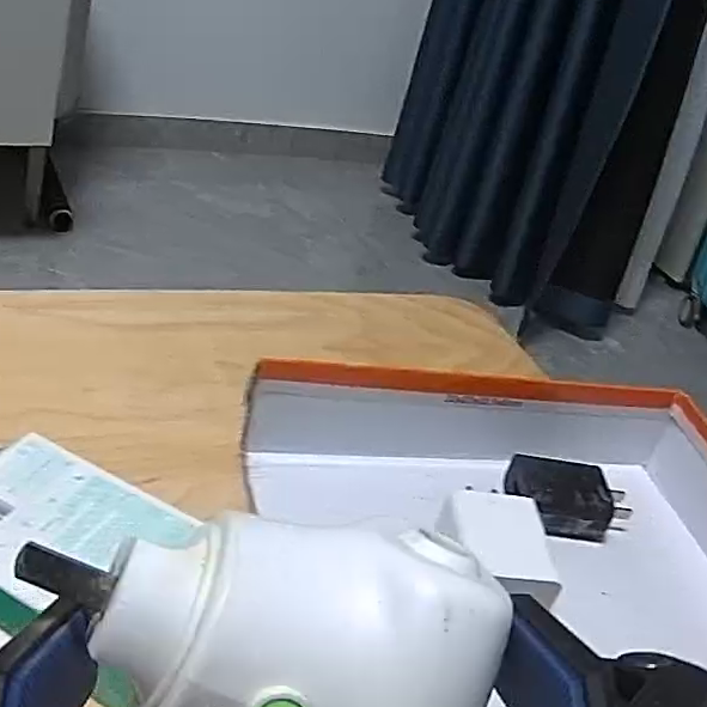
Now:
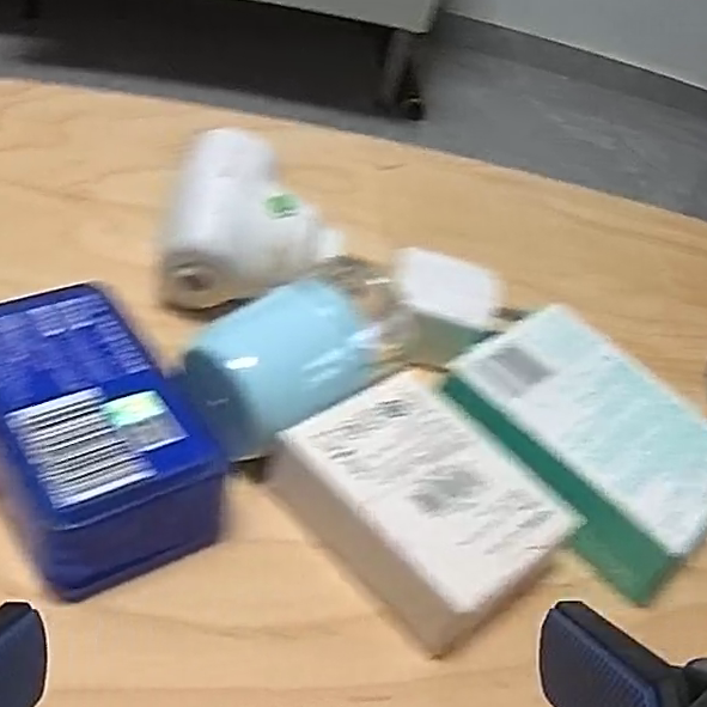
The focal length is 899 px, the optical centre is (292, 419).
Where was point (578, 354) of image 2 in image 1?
[48, 481]
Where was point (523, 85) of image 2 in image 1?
[175, 171]
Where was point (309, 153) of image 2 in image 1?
out of view
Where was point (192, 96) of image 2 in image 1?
out of view
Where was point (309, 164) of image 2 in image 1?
out of view
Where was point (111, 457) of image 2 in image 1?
out of view
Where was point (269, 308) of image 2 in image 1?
out of view
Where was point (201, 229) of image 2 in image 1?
out of view
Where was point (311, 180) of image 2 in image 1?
out of view
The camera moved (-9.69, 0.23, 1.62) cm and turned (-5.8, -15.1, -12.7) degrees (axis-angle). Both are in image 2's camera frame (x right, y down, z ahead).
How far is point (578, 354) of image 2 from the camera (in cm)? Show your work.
In image 1: (48, 481)
Lens distortion: too large to triangulate
Depth ≈ 28.5 cm
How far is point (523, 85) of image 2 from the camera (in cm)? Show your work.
In image 1: (175, 171)
Lens distortion: too large to triangulate
Depth ≈ 145.4 cm
